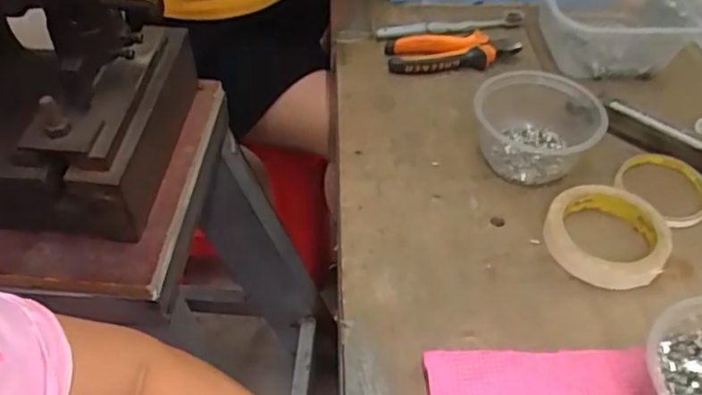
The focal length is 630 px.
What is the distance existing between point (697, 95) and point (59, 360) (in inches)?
26.09

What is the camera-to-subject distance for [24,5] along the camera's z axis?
46.6 cm

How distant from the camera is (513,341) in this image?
18.65 inches

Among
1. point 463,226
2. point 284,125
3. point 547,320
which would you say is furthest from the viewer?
point 284,125

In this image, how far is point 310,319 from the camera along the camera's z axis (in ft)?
3.620

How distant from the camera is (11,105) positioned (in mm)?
536

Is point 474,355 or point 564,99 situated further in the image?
point 564,99

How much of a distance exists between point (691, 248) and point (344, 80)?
0.378m

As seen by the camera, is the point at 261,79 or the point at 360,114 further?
the point at 261,79

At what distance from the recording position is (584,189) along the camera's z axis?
1.807 ft

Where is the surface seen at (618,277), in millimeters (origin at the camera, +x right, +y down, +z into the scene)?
(213, 64, 499)

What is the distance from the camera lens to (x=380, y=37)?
29.06 inches

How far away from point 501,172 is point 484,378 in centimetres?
21.7

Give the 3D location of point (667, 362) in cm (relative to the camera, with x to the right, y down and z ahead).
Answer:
(20.0, 10.4, 39.6)

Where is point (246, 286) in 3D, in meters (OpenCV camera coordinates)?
(-0.178, 0.152, 1.074)

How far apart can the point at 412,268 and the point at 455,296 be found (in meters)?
0.042

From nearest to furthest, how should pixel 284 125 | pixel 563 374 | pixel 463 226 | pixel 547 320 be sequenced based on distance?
pixel 563 374 < pixel 547 320 < pixel 463 226 < pixel 284 125

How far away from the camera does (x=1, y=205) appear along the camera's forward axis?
0.556 meters

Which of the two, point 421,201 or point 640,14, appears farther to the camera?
point 640,14

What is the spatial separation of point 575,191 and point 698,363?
0.628ft

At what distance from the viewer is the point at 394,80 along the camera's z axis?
682 mm

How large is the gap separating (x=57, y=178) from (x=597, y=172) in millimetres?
497

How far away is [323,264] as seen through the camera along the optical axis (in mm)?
1391
